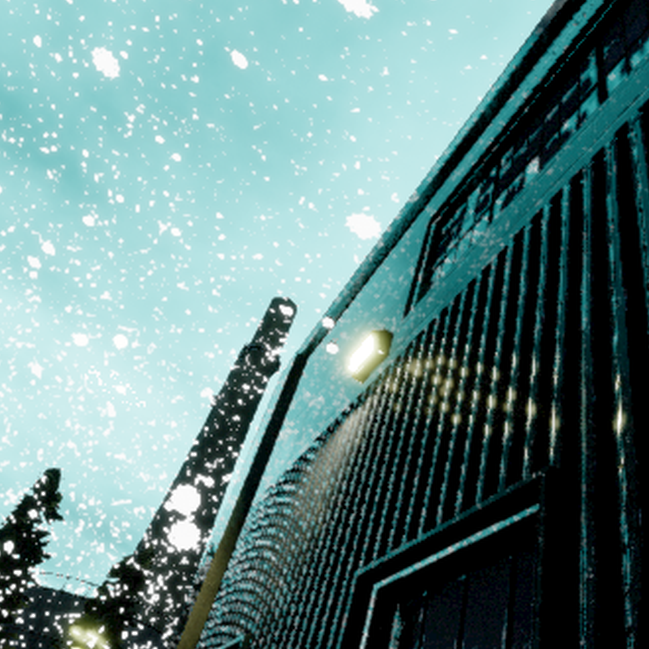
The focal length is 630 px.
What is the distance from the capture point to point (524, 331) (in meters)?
3.27

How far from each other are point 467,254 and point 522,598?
2.82m

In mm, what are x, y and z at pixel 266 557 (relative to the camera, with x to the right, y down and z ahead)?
(-547, 2151, 5761)

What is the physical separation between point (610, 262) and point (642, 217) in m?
0.22

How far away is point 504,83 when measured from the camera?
5959mm

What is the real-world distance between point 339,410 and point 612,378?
379 centimetres

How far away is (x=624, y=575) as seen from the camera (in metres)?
1.88

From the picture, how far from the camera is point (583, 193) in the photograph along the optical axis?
3465 mm

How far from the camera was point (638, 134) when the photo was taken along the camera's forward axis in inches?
127

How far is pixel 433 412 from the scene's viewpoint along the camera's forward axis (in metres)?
3.83

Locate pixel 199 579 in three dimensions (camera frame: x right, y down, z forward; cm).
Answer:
(-149, 301, 733)

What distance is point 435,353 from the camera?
4334 mm

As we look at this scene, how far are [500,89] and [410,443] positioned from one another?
147 inches

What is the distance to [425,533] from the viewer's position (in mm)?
3004

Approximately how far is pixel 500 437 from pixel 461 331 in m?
1.25

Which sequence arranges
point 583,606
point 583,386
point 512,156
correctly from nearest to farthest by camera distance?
point 583,606 → point 583,386 → point 512,156

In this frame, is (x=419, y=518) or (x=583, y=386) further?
(x=419, y=518)

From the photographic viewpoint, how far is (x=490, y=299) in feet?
12.8

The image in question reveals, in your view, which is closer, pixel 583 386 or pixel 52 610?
pixel 583 386

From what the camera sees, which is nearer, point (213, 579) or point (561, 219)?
point (561, 219)

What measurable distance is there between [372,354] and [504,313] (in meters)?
1.96

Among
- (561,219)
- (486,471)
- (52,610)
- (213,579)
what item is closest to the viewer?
(486,471)

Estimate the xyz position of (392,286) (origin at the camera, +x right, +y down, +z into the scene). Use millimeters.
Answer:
(685, -395, 6611)
